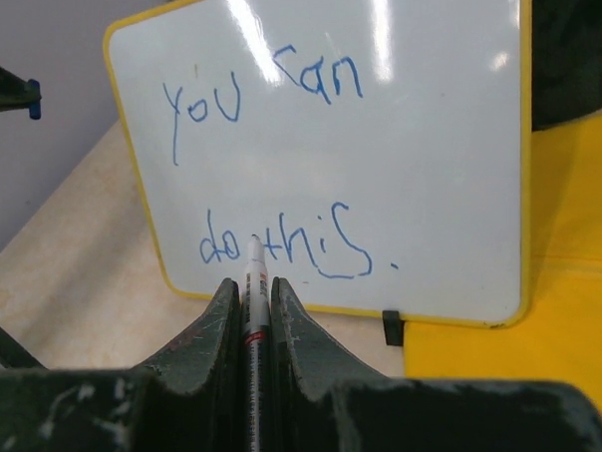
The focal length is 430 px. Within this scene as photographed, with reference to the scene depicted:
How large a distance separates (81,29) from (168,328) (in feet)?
2.02

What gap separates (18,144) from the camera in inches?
28.28

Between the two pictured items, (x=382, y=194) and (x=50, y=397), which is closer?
(x=50, y=397)

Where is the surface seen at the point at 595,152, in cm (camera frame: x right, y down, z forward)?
(24.2, -6.1, 36.9)

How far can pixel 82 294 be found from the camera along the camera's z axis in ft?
1.83

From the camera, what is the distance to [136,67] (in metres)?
0.39

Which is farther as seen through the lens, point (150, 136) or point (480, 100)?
point (150, 136)

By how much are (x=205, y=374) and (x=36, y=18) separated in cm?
85.9

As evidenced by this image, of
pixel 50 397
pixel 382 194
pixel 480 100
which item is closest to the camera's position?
pixel 50 397

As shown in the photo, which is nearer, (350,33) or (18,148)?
(350,33)

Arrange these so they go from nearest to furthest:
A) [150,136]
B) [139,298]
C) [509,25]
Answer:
[509,25] → [150,136] → [139,298]

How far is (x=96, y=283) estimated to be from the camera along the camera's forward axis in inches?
22.02

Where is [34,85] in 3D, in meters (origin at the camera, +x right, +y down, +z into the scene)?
(-0.277, -0.146, 0.426)

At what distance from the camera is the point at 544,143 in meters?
0.40

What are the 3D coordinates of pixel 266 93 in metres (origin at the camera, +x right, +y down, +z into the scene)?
(-0.028, -0.106, 0.344)

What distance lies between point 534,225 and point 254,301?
0.32 m

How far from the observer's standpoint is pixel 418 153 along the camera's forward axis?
313 mm

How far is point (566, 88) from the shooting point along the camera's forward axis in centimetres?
37.5

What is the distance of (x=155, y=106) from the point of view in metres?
0.39

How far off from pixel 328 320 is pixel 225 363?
0.34 meters

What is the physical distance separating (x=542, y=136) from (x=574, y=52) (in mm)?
76

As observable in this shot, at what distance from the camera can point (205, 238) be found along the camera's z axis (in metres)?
0.42

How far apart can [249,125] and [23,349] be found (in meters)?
0.44
